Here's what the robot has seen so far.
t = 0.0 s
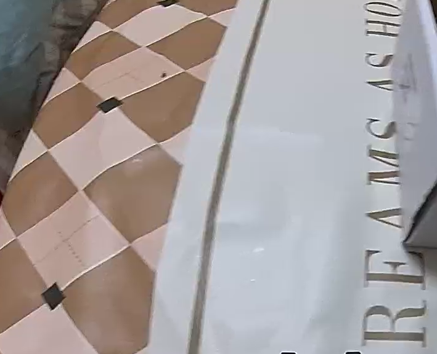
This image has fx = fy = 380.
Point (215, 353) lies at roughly 0.15 metres from the camera.
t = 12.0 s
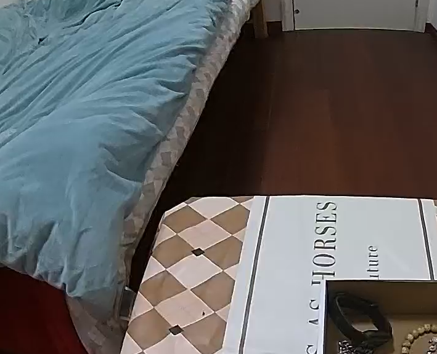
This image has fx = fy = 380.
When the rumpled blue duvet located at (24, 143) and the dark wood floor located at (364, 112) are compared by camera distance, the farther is the dark wood floor.
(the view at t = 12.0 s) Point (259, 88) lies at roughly 1.78 metres from the camera.
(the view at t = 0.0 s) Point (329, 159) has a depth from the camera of 0.19 metres.
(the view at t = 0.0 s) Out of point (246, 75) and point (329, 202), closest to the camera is point (329, 202).
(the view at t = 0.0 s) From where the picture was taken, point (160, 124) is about 0.22 metres away.
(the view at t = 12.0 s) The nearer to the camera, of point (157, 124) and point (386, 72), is point (157, 124).
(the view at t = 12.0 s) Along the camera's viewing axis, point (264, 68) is 1.95 metres out.
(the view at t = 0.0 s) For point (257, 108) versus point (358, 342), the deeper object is point (257, 108).
